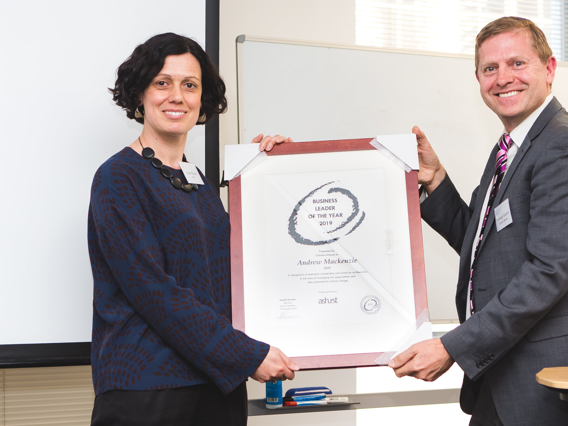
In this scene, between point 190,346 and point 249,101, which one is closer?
point 190,346

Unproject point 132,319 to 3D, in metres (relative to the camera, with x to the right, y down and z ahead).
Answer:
(-0.39, 0.27, 1.46)

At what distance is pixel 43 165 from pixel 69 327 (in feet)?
1.80

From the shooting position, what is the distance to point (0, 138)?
6.05 ft

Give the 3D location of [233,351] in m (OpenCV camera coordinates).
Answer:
(-0.13, 0.35, 1.45)

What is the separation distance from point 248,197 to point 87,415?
1189mm

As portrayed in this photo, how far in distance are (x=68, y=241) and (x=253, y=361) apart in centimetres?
83

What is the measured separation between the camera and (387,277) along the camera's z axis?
164 centimetres

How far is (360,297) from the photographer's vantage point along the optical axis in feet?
5.34

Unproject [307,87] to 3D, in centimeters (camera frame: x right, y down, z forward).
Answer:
(12, -61, 273)

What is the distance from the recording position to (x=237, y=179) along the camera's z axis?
1.72m

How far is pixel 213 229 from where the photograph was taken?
163 centimetres

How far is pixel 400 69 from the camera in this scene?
112 inches

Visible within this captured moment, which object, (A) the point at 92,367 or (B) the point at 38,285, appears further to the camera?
(B) the point at 38,285

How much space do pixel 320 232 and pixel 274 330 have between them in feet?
1.04

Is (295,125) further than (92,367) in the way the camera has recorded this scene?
Yes

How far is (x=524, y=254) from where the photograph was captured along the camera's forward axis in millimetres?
1505

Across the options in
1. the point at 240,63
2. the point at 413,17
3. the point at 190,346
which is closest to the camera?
the point at 190,346

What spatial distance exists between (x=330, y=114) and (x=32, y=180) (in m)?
1.44

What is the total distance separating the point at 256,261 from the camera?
1.64m

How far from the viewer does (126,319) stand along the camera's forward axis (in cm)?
145

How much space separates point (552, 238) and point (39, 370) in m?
1.88

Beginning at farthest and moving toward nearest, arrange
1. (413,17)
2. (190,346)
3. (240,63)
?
(413,17), (240,63), (190,346)
